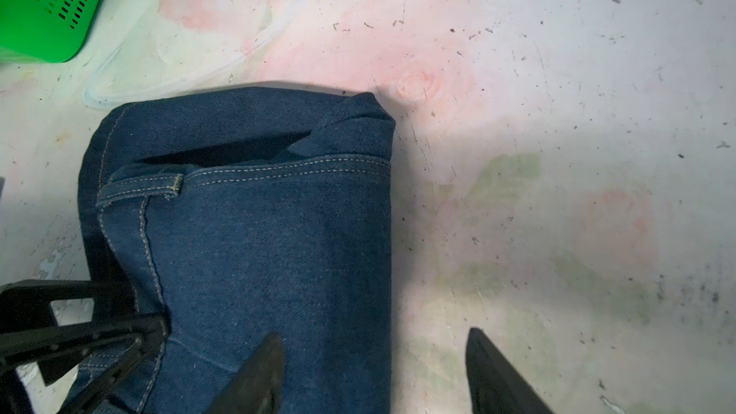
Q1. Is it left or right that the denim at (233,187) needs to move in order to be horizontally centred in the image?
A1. right

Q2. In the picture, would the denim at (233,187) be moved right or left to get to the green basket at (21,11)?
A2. left

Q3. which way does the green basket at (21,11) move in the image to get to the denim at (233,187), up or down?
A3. down

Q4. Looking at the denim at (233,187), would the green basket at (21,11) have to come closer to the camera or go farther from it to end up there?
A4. closer

